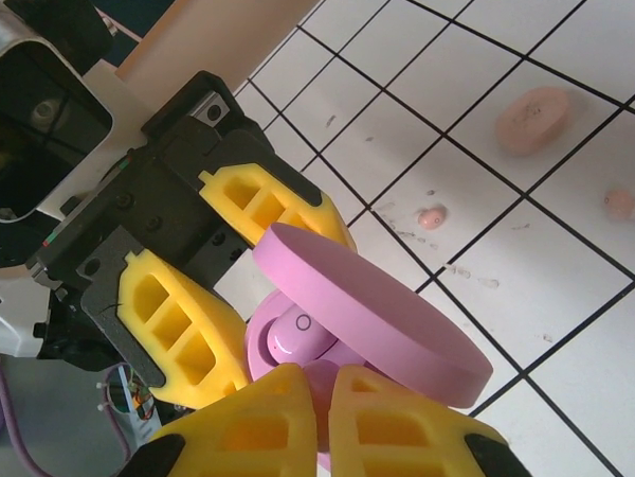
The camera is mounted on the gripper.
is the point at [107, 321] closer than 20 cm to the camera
yes
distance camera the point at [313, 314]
7.8 cm
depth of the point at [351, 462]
5.6 cm
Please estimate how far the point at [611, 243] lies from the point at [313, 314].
30.8 cm
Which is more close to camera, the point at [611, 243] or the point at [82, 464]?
the point at [611, 243]
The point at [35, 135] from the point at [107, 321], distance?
5.4 cm
